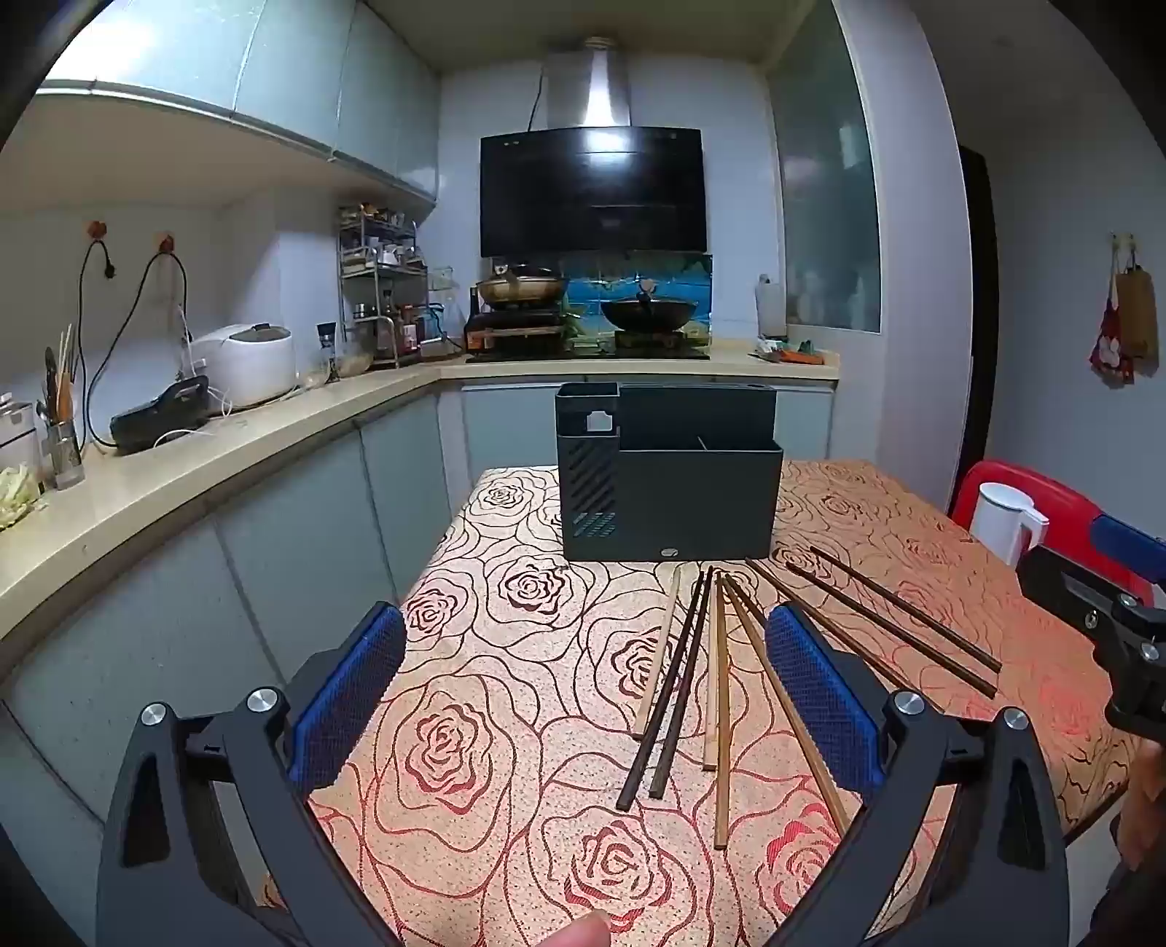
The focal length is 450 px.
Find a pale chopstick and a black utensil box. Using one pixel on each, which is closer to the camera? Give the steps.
Pale chopstick: at (662, 642), depth ~ 31.2 cm
Black utensil box: at (665, 471), depth ~ 39.4 cm
Comparison: 31.2 < 39.4
Closer: pale chopstick
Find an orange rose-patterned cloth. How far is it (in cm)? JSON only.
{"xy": [471, 814], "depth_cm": 18.4}
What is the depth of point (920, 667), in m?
0.248
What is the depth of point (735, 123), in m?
1.316
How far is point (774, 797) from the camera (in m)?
0.182
